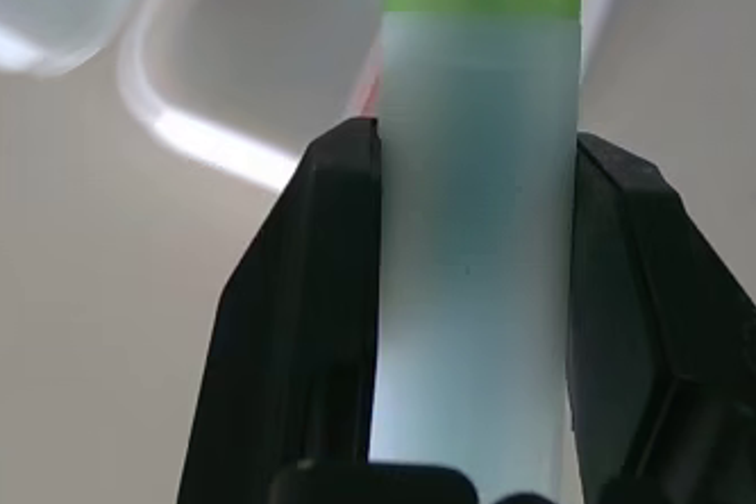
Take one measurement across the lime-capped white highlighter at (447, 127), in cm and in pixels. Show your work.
Physical size ≈ 2.2 cm
Edges: (379, 124), (574, 133)
Size in pixels = √((574 − 379)² + (133 − 124)²) = 195 px
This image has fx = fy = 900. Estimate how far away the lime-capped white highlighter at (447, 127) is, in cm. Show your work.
Distance from the camera = focal length × physical size / size in pixels = 900 × 2.2 / 195 = 10.2 cm
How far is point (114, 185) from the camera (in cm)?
19.4
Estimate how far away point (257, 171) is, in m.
0.188
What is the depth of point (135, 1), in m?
0.189
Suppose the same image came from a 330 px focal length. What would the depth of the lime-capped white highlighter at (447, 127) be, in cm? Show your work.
Distance from the camera = focal length × physical size / size in pixels = 330 × 2.2 / 195 = 3.7 cm
